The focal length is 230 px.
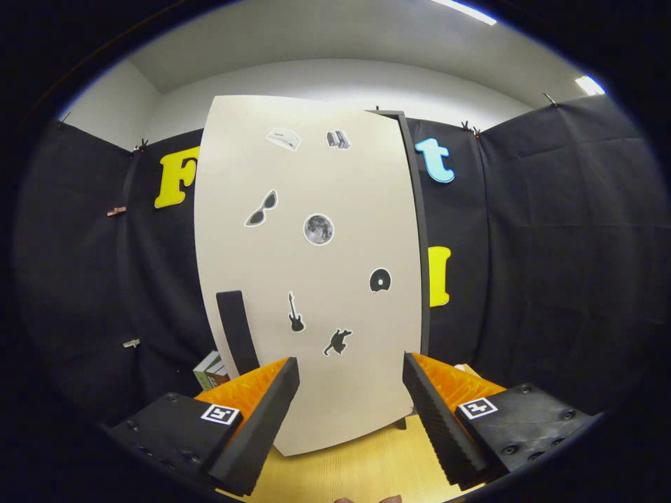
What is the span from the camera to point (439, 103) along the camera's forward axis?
1.193 metres

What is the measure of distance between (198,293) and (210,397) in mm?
982

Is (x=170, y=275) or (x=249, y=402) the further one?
(x=170, y=275)

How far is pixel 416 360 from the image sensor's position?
0.413 ft

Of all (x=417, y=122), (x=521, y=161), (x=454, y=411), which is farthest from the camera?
(x=417, y=122)

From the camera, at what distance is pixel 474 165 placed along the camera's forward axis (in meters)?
1.145

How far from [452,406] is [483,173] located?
1.533 meters

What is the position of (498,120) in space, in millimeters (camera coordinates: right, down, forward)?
(1297, -1264, 1209)

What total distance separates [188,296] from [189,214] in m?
0.432

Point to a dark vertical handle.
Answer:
(237, 332)

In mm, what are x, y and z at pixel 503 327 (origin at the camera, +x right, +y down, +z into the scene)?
(934, 478, 960)

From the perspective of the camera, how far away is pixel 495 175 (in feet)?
3.457

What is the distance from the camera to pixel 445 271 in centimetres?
111.2

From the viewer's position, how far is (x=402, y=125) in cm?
42.4

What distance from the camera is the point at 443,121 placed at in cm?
118.2

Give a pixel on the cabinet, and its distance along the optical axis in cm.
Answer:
(415, 230), 41.8 cm

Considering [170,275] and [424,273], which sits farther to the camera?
[170,275]

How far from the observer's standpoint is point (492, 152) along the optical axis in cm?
104.7

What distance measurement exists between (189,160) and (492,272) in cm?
181.3
